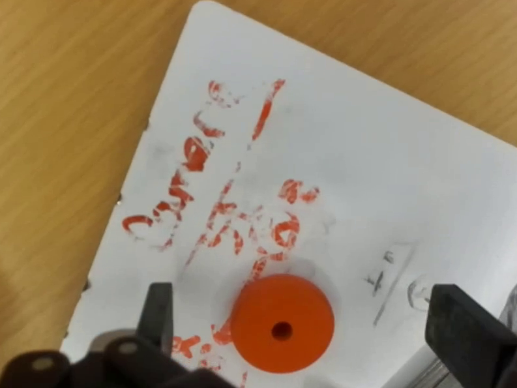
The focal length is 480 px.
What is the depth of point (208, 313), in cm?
18.2
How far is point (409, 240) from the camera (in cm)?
17.8
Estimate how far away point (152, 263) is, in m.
0.176
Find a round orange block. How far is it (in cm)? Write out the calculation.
Pixel: (280, 317)
Opposite edges: (231, 323), (334, 323)
Span in pixels = 334 - 231 = 103 px
Real span ≈ 3.7 cm
Depth = focal length · real span / span in pixels = 480 · 3.7 / 103 = 17.2 cm
